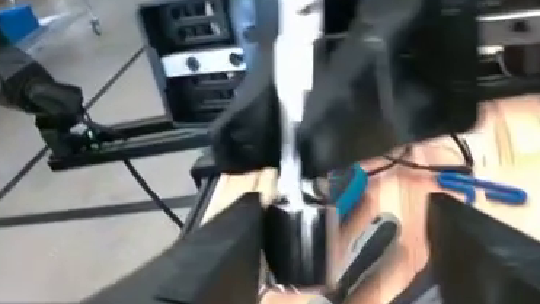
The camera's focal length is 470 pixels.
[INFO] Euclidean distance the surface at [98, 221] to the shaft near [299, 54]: 205.7 cm
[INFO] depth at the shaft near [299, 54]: 11.7 cm
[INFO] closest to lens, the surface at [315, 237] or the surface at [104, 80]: the surface at [315, 237]
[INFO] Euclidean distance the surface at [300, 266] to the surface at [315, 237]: 0.7 cm
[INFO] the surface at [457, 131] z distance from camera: 14.4 cm
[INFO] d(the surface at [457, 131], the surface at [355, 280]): 23.1 cm
